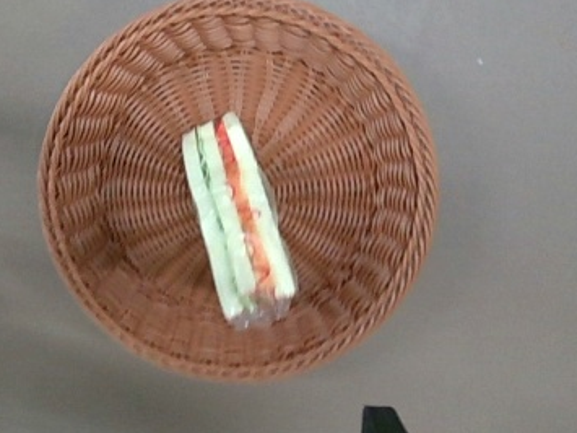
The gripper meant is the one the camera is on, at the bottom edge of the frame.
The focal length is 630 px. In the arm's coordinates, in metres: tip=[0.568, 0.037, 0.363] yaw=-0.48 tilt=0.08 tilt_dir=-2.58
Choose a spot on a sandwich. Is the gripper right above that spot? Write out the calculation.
Sandwich: pixel (239, 223)
Going straight down, the gripper lands at: (225, 192)
Offset right in the picture ≈ 0.010 m
Offset up in the picture ≈ -0.019 m
Picture right, in the arm's axes = (cos(yaw), sin(yaw)) = (cos(-0.48), sin(-0.48)) = (0.887, -0.462)
Picture up, in the arm's axes = (-sin(yaw), cos(yaw)) = (0.462, 0.887)
Move = offset right * picture right + offset up * picture up = 0.010 * (0.887, -0.462) + (-0.019) * (0.462, 0.887) = (0.000, -0.021) m
Target = tip + move = (0.568, 0.037) + (0.000, -0.021) = (0.568, 0.016) m
Distance to move = sqrt(0.000^2 + (-0.021)^2) = 0.021 m
Lined up (within 0.02 m)? 0.021 >= 0.02, so no
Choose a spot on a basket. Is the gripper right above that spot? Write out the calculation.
Basket: pixel (96, 91)
Going straight down, the gripper lands at: (225, 192)
Offset right in the picture ≈ -0.095 m
Offset up in the picture ≈ 0.069 m
Picture right, in the arm's axes = (cos(yaw), sin(yaw)) = (cos(-0.48), sin(-0.48)) = (0.887, -0.462)
Picture up, in the arm's axes = (-sin(yaw), cos(yaw)) = (0.462, 0.887)
Move = offset right * picture right + offset up * picture up = -0.095 * (0.887, -0.462) + 0.069 * (0.462, 0.887) = (-0.052, 0.105) m
Target = tip + move = (0.568, 0.037) + (-0.052, 0.105) = (0.516, 0.142) m
Distance to move = sqrt((-0.052)^2 + 0.105^2) = 0.117 m
Lined up (within 0.02 m)? 0.117 >= 0.02, so no
